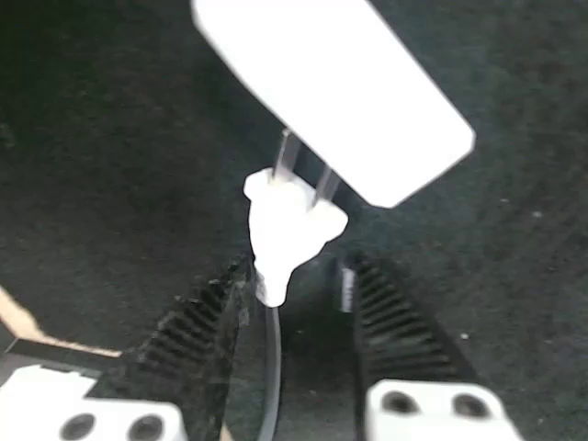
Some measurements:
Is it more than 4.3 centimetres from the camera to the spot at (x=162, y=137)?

yes

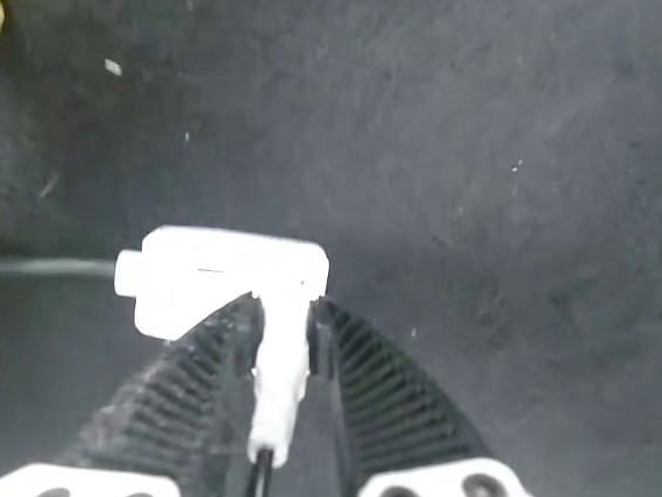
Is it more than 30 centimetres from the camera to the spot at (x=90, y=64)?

no

